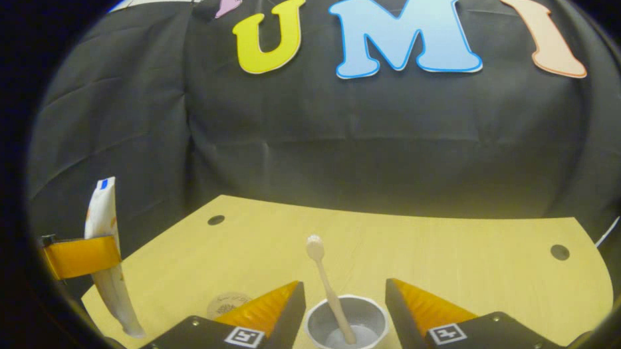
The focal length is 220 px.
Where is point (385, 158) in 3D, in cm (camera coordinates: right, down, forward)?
(17.9, -4.5, 49.2)

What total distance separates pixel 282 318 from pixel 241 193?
30.46 inches

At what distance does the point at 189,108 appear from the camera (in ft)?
2.796

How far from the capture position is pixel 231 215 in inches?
22.60

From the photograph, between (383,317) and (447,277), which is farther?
(447,277)

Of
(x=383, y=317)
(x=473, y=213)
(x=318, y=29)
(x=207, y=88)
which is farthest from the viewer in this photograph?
(x=207, y=88)

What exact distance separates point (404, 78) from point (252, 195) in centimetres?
66.9

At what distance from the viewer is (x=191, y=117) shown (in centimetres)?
86.7

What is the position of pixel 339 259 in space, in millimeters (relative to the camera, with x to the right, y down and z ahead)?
(48, 175, 357)

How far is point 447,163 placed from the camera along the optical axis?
40.7 centimetres

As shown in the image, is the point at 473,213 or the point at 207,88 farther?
the point at 207,88

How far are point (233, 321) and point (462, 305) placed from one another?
29.4cm

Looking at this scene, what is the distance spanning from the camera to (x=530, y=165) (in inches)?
11.08

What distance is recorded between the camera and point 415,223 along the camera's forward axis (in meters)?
0.421

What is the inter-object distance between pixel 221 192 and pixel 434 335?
0.931 meters

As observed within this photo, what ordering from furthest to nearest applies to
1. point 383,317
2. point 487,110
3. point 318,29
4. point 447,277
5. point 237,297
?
point 318,29, point 487,110, point 237,297, point 447,277, point 383,317

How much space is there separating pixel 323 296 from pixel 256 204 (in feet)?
1.339

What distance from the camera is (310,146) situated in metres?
0.599

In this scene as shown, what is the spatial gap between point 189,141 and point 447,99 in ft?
3.286

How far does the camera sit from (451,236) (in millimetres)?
342

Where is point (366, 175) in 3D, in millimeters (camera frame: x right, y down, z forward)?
(141, 1, 534)

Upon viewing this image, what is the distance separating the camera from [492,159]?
34.1 centimetres

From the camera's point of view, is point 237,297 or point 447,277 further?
point 237,297
